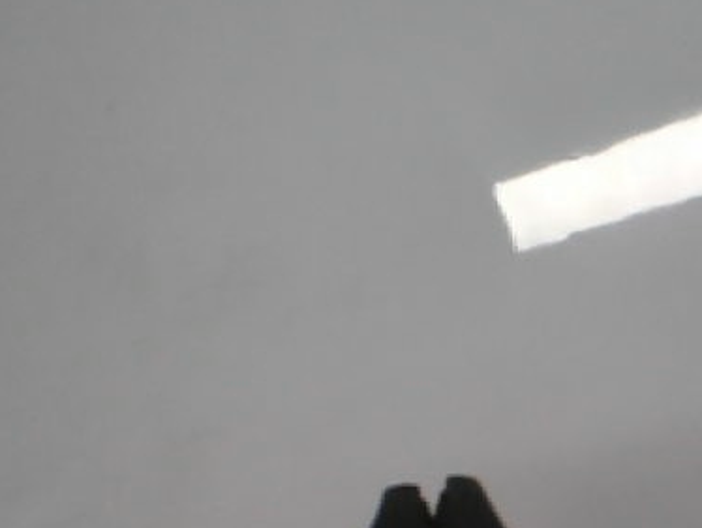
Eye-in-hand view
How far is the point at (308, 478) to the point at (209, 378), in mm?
45 millimetres
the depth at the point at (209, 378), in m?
0.278 metres
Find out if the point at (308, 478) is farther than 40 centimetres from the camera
no
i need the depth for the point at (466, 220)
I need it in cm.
26.1 centimetres
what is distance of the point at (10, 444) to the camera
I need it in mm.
301 millimetres
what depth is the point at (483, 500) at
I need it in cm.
10.6 centimetres
